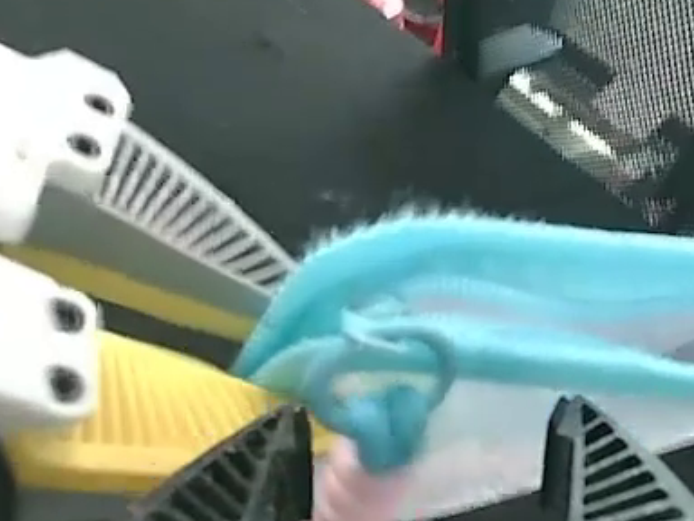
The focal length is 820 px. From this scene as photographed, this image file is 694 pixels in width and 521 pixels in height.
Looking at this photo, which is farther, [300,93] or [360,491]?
[300,93]

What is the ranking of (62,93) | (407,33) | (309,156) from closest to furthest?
(62,93), (309,156), (407,33)

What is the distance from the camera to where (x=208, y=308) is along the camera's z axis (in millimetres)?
176

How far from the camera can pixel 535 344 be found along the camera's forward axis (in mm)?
145

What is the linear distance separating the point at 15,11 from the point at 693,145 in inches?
17.07

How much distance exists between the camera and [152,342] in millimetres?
354

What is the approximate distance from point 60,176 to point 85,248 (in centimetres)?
2.2

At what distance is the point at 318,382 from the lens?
145 mm

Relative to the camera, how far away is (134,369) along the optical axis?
12.6cm

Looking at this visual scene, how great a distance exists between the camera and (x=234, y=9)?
23.09 inches

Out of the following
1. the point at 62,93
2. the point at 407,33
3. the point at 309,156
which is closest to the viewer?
the point at 62,93

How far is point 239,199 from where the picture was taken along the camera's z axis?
437 mm

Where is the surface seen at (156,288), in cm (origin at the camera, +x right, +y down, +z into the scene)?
(-3.9, 0.6, 16.9)

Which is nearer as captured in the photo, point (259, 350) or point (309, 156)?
point (259, 350)

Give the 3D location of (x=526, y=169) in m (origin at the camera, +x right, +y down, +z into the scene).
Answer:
(0.115, -0.058, 0.522)

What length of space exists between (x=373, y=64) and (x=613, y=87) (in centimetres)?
16.5

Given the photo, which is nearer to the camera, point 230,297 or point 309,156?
point 230,297

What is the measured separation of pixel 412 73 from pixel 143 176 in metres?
0.45

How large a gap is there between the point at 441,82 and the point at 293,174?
0.17m

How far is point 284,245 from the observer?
41.9 cm

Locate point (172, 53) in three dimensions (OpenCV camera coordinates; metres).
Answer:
(-0.110, -0.131, 0.526)

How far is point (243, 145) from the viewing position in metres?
0.47

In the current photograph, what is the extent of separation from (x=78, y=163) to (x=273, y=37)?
0.46 meters
